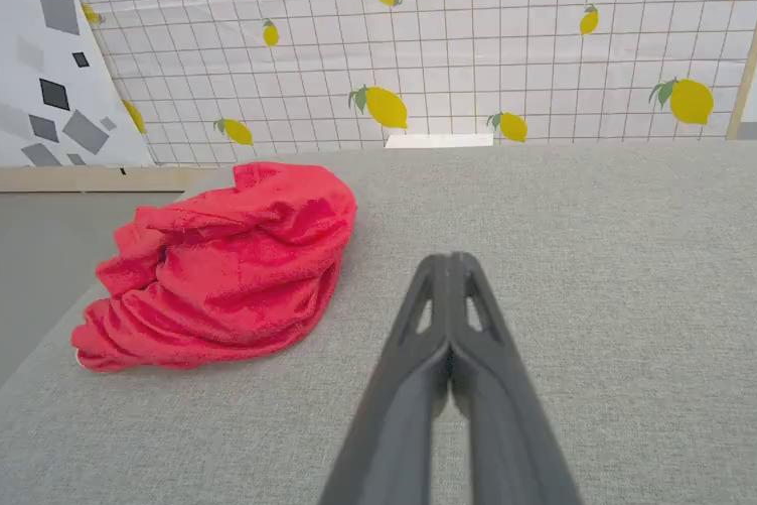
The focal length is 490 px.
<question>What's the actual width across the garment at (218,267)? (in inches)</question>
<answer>Around 4.1 inches across.</answer>
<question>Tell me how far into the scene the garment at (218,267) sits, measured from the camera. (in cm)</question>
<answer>About 28.9 centimetres.</answer>
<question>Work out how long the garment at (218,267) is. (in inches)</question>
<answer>Estimated 6.4 inches.</answer>
